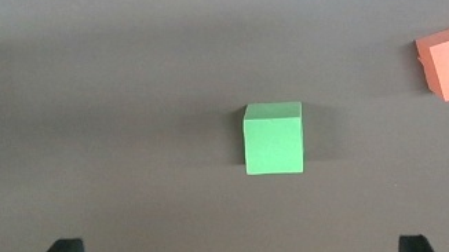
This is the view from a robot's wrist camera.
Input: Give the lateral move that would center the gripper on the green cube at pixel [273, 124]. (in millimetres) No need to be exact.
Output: Right: 9 mm
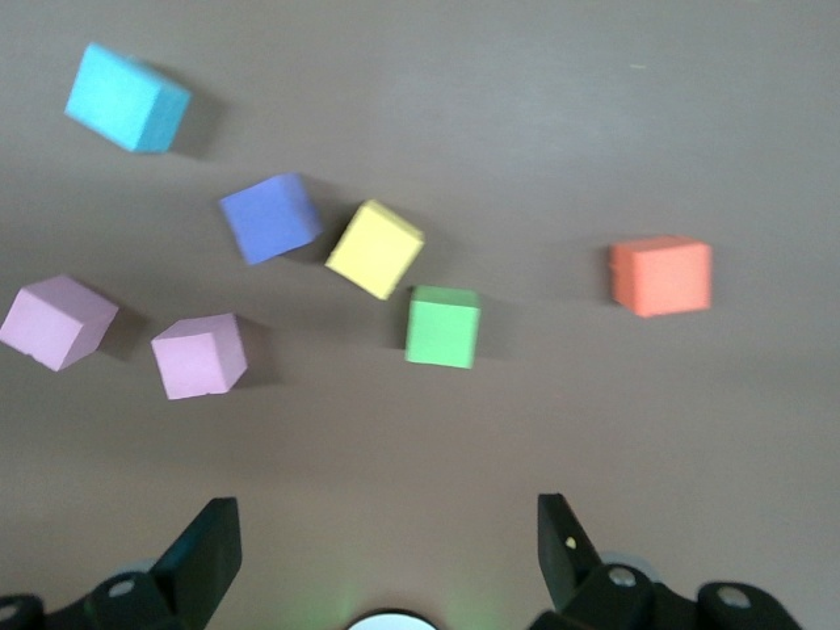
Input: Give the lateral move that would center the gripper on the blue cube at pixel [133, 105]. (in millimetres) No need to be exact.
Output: Left: 225 mm
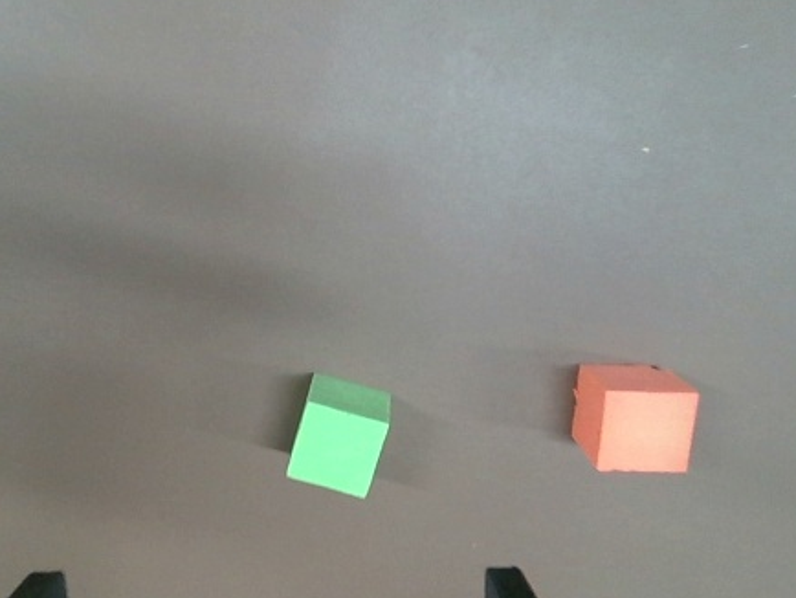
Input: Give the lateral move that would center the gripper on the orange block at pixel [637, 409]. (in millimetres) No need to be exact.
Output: Right: 223 mm
